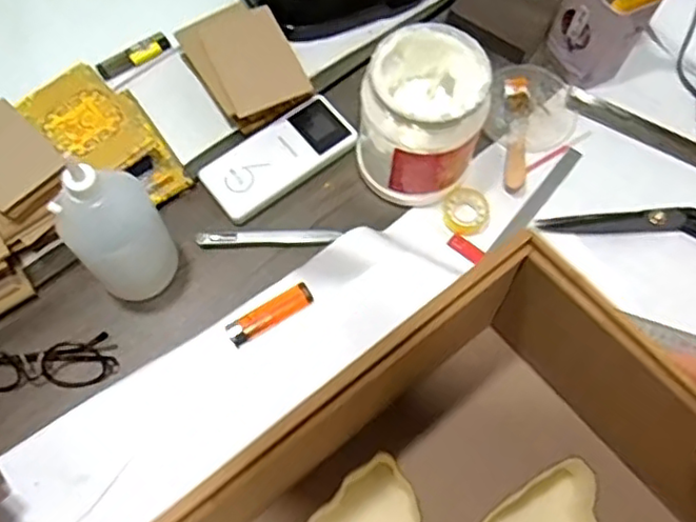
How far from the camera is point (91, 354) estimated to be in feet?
1.945

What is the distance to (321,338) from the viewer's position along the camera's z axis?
61.6 centimetres

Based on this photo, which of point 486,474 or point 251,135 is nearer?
point 486,474

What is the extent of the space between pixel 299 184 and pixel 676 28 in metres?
0.430

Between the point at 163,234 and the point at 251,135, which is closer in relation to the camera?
the point at 163,234

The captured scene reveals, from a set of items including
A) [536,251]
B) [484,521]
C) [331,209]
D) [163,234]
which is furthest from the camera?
[331,209]

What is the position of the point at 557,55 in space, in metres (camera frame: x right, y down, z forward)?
(0.215, -0.211, 0.703)

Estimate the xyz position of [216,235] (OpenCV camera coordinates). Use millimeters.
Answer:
(-124, -24, 637)

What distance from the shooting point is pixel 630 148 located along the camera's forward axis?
68.3 centimetres

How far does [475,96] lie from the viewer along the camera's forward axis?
1.781ft

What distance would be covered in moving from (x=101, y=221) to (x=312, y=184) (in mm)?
221

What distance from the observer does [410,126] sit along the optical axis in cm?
55.5

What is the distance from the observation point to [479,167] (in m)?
0.678

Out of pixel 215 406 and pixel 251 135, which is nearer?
pixel 215 406

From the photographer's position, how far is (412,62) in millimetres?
594

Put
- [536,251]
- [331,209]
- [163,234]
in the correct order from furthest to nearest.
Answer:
[331,209]
[163,234]
[536,251]

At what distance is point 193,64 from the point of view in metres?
0.680

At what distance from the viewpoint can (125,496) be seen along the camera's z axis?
56.1cm

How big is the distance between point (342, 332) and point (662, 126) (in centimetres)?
37.6

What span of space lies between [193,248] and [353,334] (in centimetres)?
17.2

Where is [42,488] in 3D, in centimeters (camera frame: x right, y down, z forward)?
(-25.5, 19.0, 55.8)

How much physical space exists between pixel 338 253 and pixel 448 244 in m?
0.109

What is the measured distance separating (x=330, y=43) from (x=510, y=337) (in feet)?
1.232
